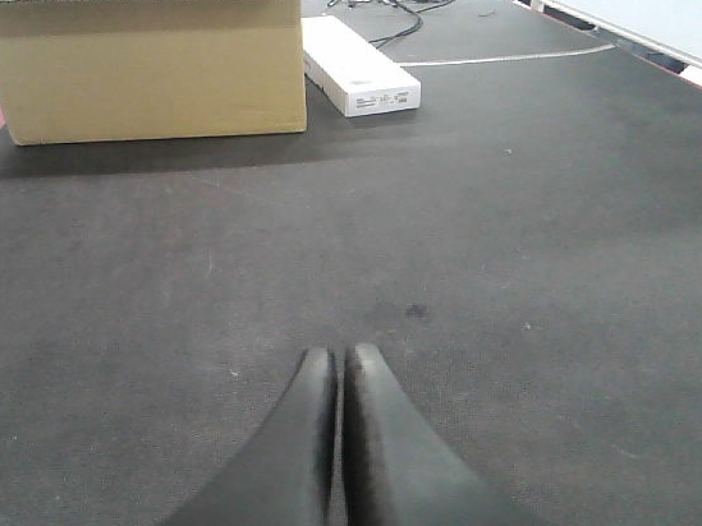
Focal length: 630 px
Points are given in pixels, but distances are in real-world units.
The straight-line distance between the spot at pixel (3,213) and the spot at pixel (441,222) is 21.7 in.
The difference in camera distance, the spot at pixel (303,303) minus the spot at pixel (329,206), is -6.9 in.
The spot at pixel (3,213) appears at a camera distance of 31.3 in.
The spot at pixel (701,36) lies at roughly 48.6 in from the camera.
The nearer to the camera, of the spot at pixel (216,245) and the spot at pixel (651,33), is the spot at pixel (216,245).
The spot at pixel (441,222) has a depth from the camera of 30.4 in.
